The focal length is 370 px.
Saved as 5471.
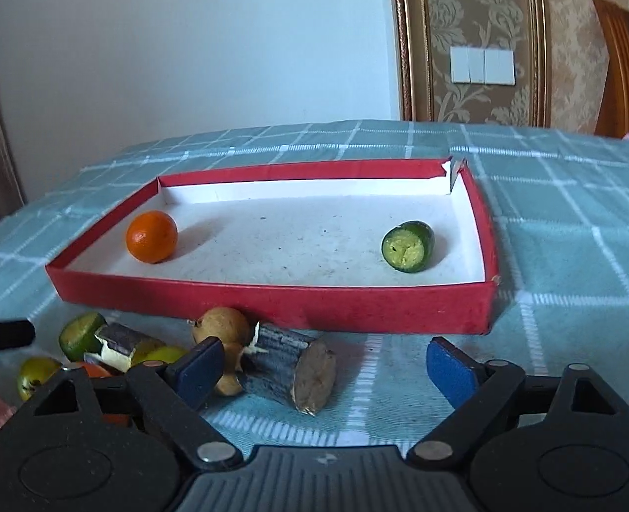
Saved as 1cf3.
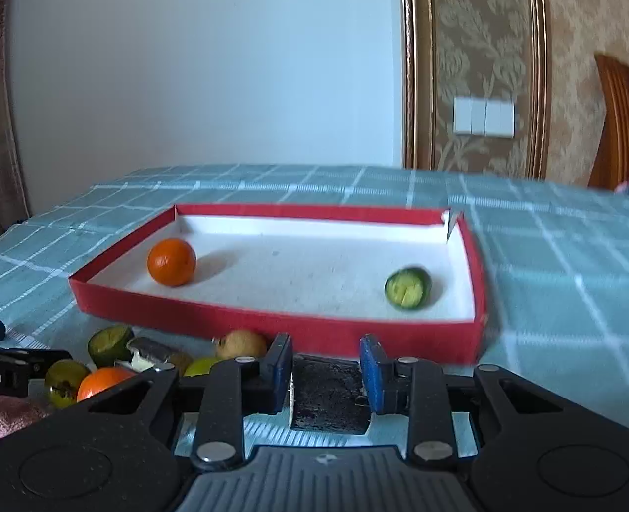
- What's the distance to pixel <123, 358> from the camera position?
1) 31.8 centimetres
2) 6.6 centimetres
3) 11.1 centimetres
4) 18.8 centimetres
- 4
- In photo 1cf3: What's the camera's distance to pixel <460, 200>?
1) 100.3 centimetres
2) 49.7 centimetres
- 2
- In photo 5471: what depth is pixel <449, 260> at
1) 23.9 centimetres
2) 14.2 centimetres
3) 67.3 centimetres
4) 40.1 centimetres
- 1
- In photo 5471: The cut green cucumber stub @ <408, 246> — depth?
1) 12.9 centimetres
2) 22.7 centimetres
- 2
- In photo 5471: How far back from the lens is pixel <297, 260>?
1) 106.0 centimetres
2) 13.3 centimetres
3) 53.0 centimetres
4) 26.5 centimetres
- 4
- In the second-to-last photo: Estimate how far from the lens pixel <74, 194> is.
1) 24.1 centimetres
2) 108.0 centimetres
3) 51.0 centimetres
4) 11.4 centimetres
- 3
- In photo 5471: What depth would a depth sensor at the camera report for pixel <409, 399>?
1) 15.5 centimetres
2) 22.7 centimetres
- 1
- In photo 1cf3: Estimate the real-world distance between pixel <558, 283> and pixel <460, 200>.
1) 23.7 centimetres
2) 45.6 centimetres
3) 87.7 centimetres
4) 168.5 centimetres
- 1
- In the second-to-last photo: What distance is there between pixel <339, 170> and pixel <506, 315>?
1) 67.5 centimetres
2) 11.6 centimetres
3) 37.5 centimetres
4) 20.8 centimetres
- 4
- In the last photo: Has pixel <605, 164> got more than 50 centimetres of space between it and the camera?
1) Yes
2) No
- 1
